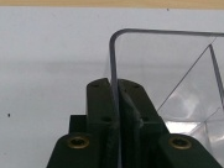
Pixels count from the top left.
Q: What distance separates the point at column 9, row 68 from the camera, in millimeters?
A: around 204 mm
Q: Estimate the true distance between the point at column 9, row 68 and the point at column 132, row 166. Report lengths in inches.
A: around 5.9 in
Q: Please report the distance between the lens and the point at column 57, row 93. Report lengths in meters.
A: around 0.201 m
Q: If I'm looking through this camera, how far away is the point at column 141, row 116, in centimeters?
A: around 8.6 cm
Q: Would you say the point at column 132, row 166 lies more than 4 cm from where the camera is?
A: yes
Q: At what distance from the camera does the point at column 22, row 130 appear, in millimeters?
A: around 183 mm
